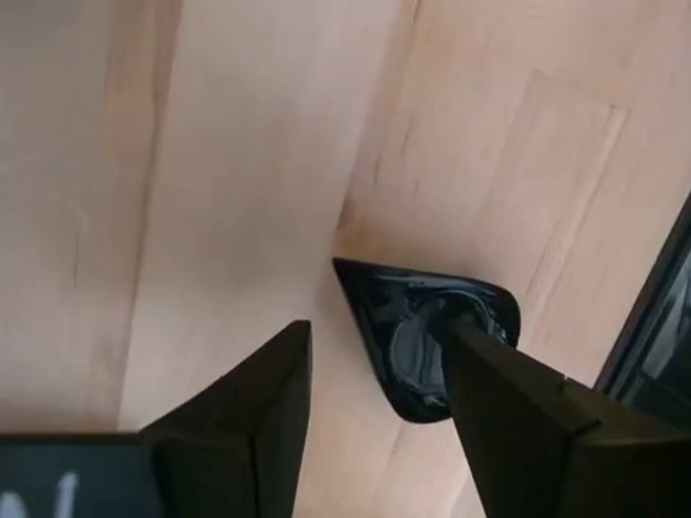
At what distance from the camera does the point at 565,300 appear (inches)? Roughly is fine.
7
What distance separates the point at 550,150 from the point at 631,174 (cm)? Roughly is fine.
4
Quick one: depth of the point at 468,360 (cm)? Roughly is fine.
9
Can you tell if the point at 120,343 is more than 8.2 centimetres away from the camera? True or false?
True.
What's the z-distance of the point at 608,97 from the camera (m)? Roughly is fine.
0.15
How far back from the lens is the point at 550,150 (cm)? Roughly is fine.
15
